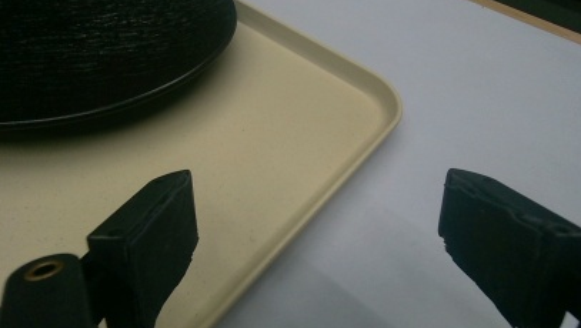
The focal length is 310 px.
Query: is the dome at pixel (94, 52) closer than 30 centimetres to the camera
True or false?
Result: true
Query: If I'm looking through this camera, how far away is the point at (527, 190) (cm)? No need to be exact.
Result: 18 centimetres
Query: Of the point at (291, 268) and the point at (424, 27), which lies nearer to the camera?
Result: the point at (291, 268)
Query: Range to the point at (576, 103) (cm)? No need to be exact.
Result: 24 centimetres
